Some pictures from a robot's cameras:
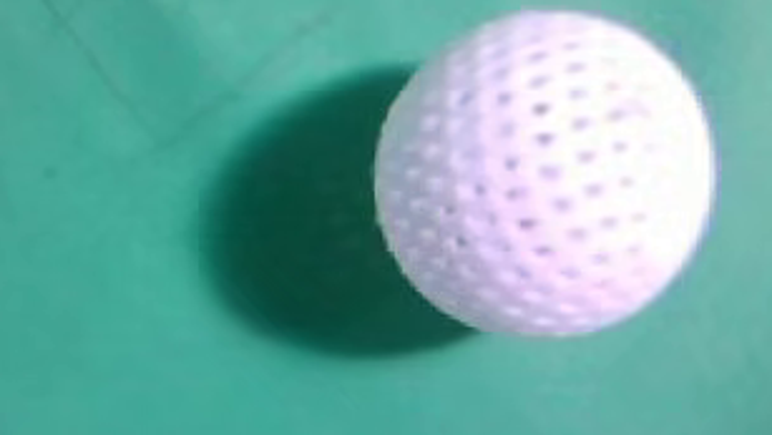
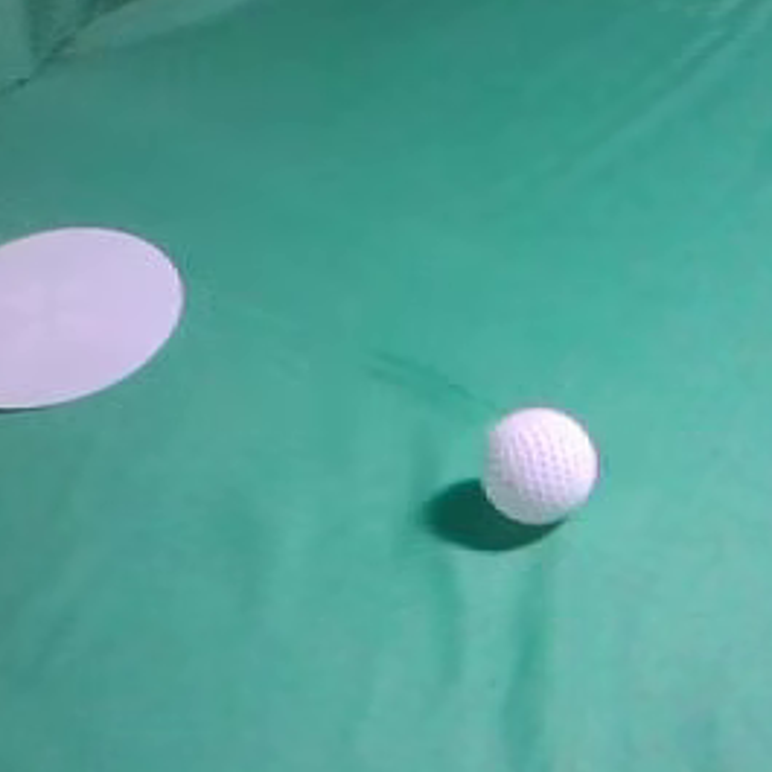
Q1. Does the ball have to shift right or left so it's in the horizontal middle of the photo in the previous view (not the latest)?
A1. left

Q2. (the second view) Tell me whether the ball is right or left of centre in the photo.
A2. right

